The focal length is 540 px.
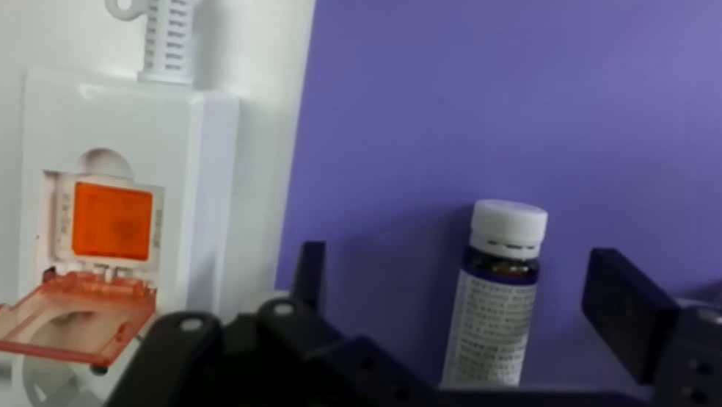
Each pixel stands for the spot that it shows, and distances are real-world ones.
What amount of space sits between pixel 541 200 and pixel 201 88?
0.387 feet

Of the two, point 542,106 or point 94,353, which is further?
point 542,106

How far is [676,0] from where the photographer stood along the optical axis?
0.547 ft

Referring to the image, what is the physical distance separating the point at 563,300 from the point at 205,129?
131 mm

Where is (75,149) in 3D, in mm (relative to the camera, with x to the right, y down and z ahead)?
(-74, -14, 140)

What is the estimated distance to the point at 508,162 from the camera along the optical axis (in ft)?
0.582

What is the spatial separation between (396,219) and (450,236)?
0.063ft

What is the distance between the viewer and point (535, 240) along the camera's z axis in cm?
16.3

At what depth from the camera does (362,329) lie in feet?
0.624

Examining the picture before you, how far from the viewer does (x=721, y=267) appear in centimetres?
18.3

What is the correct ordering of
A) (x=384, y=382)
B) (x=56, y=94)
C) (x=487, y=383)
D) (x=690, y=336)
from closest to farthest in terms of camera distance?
(x=384, y=382)
(x=690, y=336)
(x=56, y=94)
(x=487, y=383)

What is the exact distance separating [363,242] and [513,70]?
7.4cm

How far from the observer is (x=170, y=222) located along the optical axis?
0.144 m

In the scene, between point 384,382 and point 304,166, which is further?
point 304,166

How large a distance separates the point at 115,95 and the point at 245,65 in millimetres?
48

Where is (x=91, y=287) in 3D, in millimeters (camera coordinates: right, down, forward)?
(-74, 23, 148)

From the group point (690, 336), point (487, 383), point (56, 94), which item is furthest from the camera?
point (487, 383)

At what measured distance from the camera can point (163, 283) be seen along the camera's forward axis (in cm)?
14.6

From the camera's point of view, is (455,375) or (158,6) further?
(455,375)

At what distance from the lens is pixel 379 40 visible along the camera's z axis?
170mm

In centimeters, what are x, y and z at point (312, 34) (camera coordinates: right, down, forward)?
(-1.5, -5.4, 17.1)

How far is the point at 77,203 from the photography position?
0.482ft

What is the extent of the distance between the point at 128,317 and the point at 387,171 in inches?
3.52
